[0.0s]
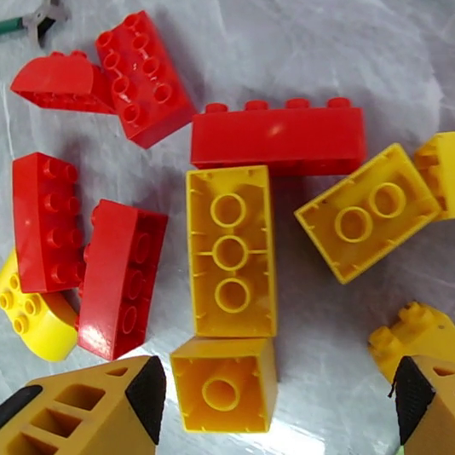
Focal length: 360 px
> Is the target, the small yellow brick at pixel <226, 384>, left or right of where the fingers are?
Left
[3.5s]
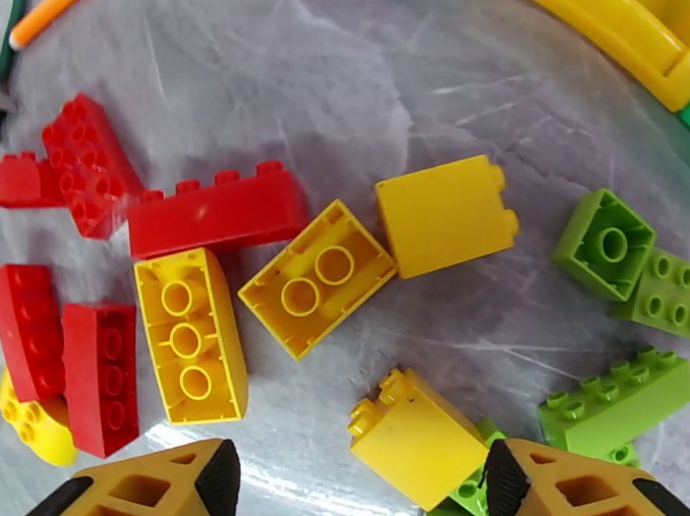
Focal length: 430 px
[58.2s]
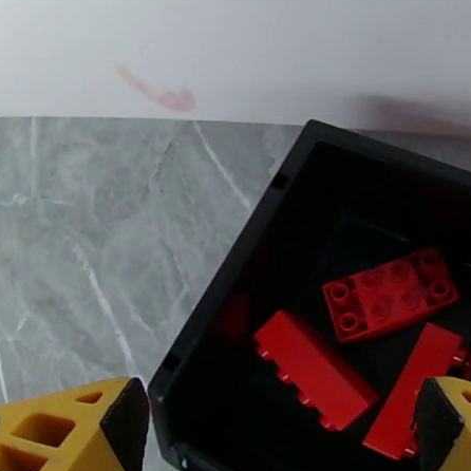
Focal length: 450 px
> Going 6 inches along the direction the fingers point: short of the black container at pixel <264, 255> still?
No
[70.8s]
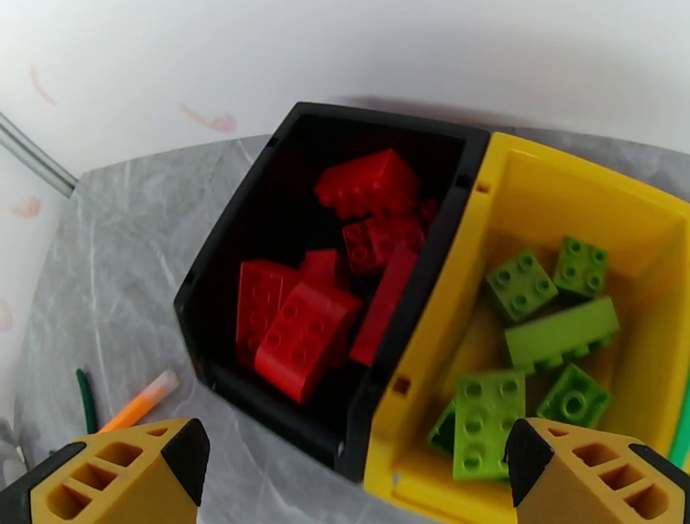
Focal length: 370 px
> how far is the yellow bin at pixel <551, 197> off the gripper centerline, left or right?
Right 4 inches
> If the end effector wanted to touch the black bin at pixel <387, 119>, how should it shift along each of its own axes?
Right 1 inch, up 3 inches and forward 5 inches
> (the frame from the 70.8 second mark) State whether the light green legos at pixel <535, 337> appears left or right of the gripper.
Right
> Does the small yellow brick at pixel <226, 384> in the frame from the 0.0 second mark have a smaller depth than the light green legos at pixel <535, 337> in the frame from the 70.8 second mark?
Yes
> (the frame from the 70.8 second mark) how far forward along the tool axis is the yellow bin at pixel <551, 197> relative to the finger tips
Approximately 4 inches
